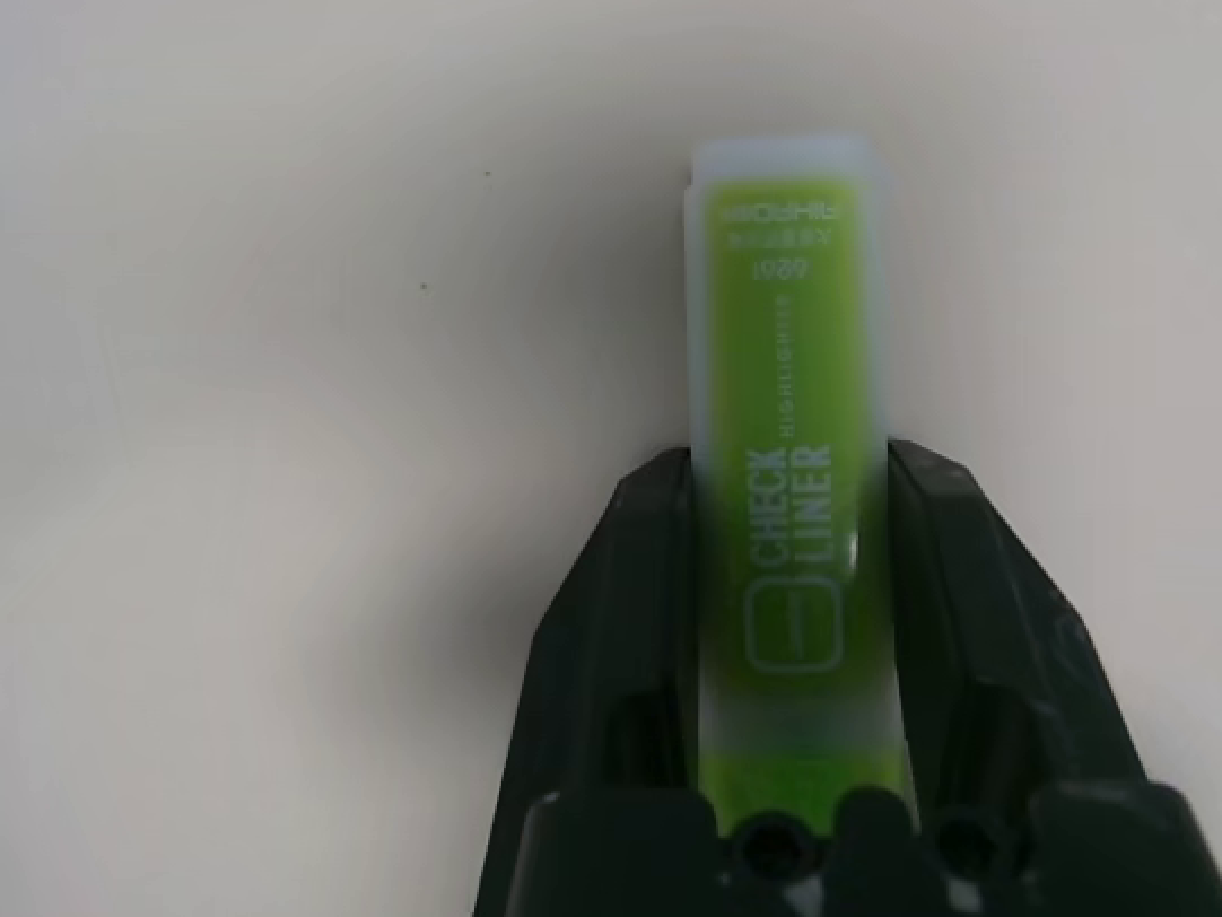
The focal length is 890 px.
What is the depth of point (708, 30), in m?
0.13
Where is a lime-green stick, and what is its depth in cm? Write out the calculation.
Position in the image: (791, 353)
Edge pixels: (700, 492), (885, 480)
Apparent size = sqrt((885 - 700)**2 + (492 - 480)**2) = 185 px
Physical size ~ 2.2 cm
Depth = focal length * physical size / apparent size = 890 * 2.2 / 185 = 10.6 cm
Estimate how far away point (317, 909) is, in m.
0.12
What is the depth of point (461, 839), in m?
0.12
